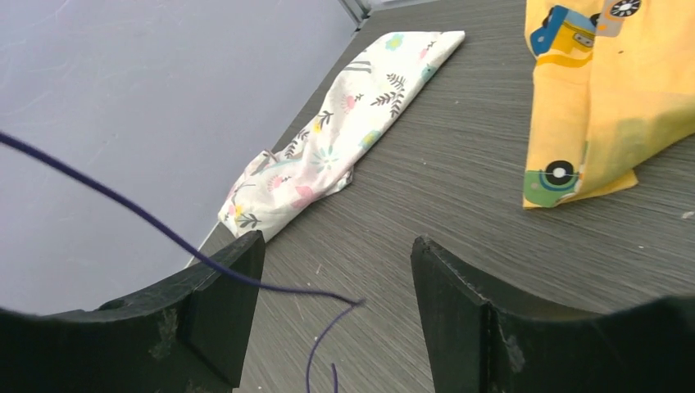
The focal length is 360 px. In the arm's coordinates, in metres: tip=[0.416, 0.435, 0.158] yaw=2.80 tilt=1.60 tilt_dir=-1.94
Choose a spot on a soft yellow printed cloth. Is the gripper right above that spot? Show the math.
Soft yellow printed cloth: at (611, 47)
Where the gripper would land: (462, 341)
Gap right in the picture ≈ 0.168 m
Gap up in the picture ≈ 0.167 m
Picture right, in the arm's axes = (cos(yaw), sin(yaw)) = (cos(2.80), sin(2.80)) = (-0.942, 0.335)
Picture up, in the arm's axes = (-sin(yaw), cos(yaw)) = (-0.335, -0.942)
Move = gap right × picture right + gap up × picture up = 0.168 × (-0.942, 0.335) + 0.167 × (-0.335, -0.942) = (-0.214, -0.101) m
Goal = tip + move = (0.416, 0.435) + (-0.214, -0.101) = (0.202, 0.334) m
Distance to move = √((-0.214)² + (-0.101)²) = 0.237 m
Lined up (within 0.02 m)? 0.237 ≥ 0.02, so no
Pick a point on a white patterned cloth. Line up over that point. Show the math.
White patterned cloth: at (292, 176)
Where the gripper would land: (462, 341)
Gap right in the picture ≈ -0.137 m
Gap up in the picture ≈ 0.209 m
Picture right, in the arm's axes = (cos(yaw), sin(yaw)) = (cos(2.80), sin(2.80)) = (-0.942, 0.335)
Picture up, in the arm's axes = (-sin(yaw), cos(yaw)) = (-0.335, -0.942)
Move = gap right × picture right + gap up × picture up = -0.137 × (-0.942, 0.335) + 0.209 × (-0.335, -0.942) = (0.059, -0.243) m
Goal = tip + move = (0.416, 0.435) + (0.059, -0.243) = (0.475, 0.192) m
Distance to move = √(0.059² + (-0.243)²) = 0.250 m
Lined up before the move (within 0.02 m)? 0.250 ≥ 0.02, so no
